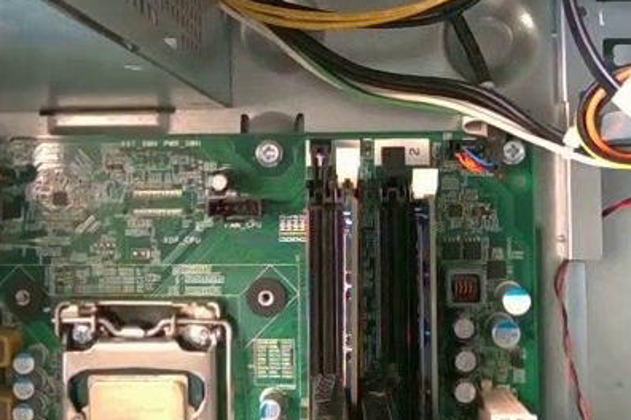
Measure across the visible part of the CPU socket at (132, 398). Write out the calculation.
Real size ≈ 5.0 cm
Edge pixels: (63, 402), (232, 394)
Apparent size = sqrt((232 - 63)^2 + (402 - 394)^2) = 169 px
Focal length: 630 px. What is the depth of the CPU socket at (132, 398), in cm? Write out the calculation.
Distance = focal length * real size / apparent size = 630 * 5.0 / 169 = 18.6 cm
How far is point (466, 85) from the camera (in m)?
0.186
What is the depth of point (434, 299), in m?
0.169
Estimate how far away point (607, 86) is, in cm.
13.2
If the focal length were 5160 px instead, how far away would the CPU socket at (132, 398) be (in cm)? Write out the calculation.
Distance = focal length * real size / apparent size = 5160 * 5.0 / 169 = 152.7 cm
